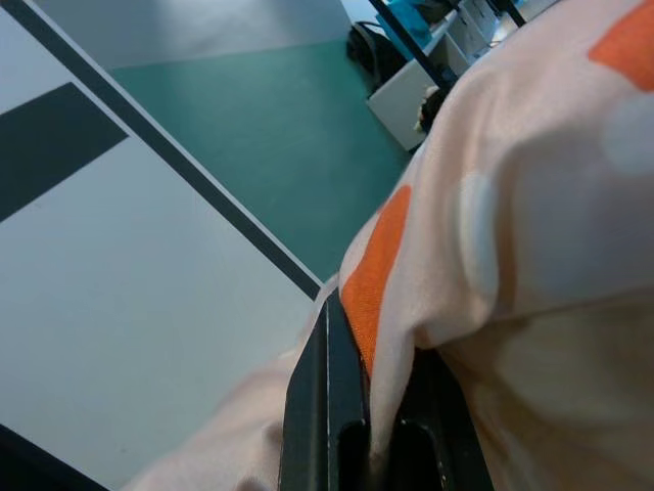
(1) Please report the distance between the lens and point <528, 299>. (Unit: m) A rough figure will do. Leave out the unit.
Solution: 0.07
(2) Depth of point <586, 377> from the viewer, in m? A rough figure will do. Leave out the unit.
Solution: 0.08
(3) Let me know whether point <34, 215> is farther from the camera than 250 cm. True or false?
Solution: False.
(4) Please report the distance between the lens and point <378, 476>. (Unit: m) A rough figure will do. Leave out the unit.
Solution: 0.06
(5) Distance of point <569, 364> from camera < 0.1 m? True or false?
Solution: True.
